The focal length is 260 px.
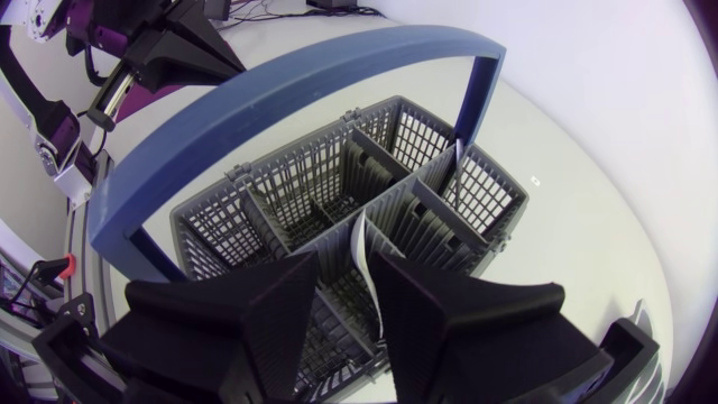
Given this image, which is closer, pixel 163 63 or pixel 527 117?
pixel 163 63

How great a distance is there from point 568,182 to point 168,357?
52.6 centimetres

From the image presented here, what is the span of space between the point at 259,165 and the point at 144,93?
1.966 ft

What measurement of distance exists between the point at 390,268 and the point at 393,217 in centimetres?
11.1

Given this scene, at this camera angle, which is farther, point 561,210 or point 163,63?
point 561,210

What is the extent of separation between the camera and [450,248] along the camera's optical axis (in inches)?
6.78

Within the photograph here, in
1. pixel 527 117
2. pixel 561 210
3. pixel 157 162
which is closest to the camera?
pixel 157 162

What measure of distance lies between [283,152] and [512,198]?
0.593 feet

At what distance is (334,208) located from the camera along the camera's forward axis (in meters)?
0.250

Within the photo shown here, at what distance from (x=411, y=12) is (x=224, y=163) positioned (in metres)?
0.763

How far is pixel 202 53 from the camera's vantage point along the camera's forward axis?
141 mm

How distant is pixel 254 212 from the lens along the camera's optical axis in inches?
6.68

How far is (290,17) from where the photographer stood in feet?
2.554

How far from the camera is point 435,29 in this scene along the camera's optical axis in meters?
0.082

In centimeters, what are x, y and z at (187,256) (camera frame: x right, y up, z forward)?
(-10.0, -4.2, 13.2)

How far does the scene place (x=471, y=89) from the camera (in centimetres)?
15.4

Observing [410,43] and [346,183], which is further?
[346,183]

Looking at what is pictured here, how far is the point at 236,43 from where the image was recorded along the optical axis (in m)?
0.622

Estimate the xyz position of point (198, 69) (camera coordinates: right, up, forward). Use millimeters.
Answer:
(-106, 85, 142)

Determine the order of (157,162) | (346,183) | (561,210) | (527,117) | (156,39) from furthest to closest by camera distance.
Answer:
(527,117) → (561,210) → (346,183) → (156,39) → (157,162)

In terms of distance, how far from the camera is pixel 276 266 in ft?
0.242

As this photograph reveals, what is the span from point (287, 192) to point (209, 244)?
0.078 metres

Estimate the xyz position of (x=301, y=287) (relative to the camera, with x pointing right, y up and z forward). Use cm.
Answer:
(-1.6, -3.3, 7.9)
